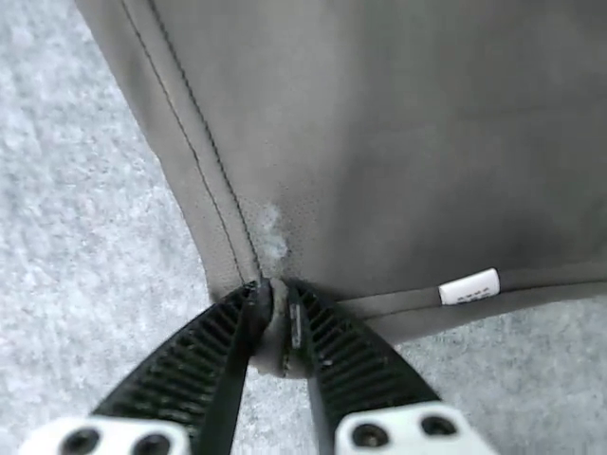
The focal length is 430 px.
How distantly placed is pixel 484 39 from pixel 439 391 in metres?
0.119

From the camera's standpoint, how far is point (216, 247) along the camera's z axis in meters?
0.134

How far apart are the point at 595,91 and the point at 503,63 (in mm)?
28

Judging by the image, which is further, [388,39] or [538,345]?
[538,345]

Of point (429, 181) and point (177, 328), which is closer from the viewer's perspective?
point (429, 181)

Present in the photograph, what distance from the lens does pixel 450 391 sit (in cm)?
15.8

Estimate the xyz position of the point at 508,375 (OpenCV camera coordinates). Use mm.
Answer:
(78, 55, 155)

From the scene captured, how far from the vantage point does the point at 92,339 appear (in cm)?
15.4

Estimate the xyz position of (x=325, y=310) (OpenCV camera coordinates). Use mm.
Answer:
(9, 23, 112)

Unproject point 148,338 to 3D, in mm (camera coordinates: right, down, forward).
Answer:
(-51, 41, 154)

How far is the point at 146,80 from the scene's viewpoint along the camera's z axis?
0.395 ft

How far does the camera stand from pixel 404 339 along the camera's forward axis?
14.1 cm

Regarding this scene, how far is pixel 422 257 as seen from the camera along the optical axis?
133mm

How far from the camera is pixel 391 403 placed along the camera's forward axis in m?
0.081

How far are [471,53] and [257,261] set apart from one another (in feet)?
0.276

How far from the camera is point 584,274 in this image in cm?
13.4

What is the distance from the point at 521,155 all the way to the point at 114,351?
0.148m

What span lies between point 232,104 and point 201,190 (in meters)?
0.027

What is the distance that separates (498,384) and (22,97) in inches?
7.24

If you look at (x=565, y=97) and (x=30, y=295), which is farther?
(x=30, y=295)

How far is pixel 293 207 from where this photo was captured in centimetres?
13.0
